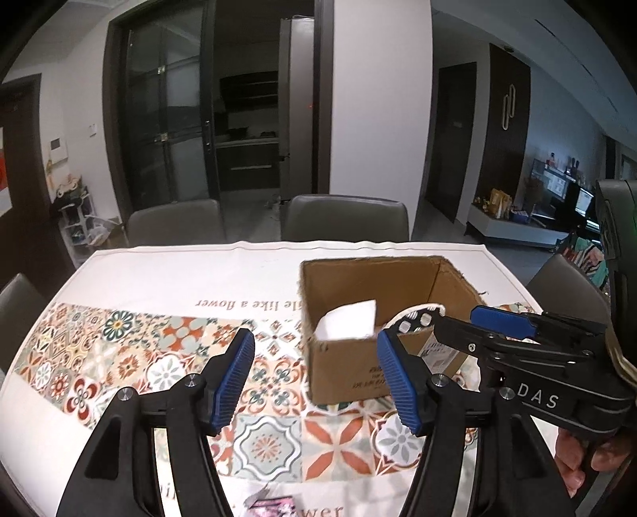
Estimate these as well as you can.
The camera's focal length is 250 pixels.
Compute the depth of pixel (312, 126) in camera coordinates. No need to be exact.
~4 ft.
Checking: how far is pixel (511, 275) from my camera right now? No need to be exact.
~2 ft.
Which sits further from the lens, pixel (483, 200) or pixel (295, 249)?
Pixel (483, 200).
Estimate the real-world distance between pixel (312, 126) and pixel (295, 249). No need to be exact.
~3 ft.
Depth estimate for pixel (481, 101), please. No need to be exact.
~5 ft.
